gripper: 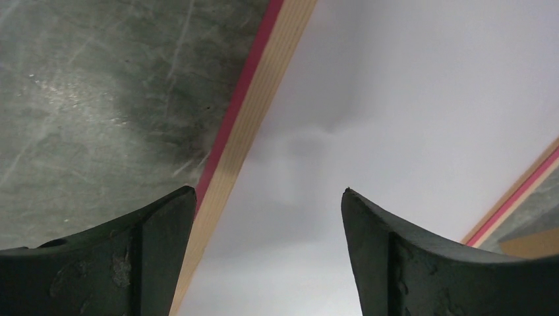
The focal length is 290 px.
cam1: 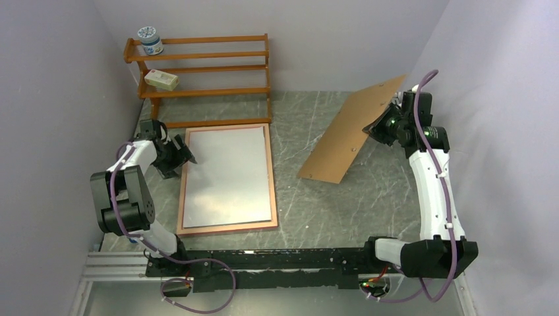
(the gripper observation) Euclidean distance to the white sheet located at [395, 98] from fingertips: 11.5 centimetres
